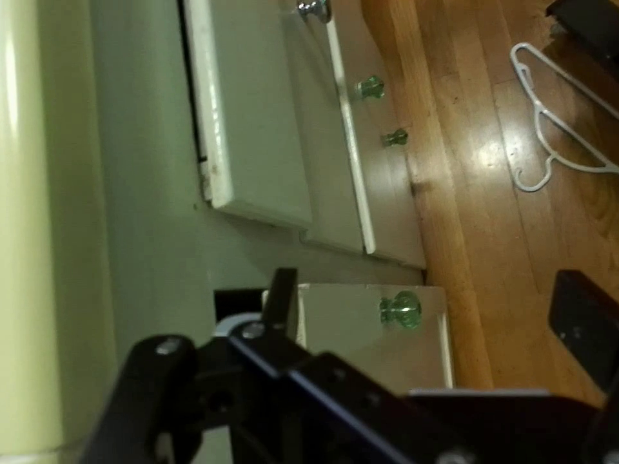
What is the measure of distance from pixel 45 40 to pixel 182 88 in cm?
10.0

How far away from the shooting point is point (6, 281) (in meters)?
0.13

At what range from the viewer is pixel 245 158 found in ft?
0.82

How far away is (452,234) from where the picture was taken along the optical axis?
0.96 metres

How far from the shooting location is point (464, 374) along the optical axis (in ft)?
3.04

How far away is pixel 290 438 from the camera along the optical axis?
0.324 feet

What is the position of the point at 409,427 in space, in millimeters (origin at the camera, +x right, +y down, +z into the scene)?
(16, 31, 75)

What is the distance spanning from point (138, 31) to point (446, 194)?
85.1cm

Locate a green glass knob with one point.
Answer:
(402, 310)

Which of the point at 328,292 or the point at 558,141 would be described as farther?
the point at 558,141

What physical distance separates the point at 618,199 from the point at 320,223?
74.8 centimetres

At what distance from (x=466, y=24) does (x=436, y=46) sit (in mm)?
74

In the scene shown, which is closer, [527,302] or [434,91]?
[527,302]

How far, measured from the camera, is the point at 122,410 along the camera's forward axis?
90 millimetres

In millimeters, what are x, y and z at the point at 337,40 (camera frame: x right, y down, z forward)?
(33, -225, 555)

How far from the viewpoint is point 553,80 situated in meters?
0.92

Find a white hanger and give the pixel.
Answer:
(600, 129)

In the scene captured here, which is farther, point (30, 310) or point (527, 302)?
point (527, 302)

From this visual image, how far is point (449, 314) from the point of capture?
0.95m
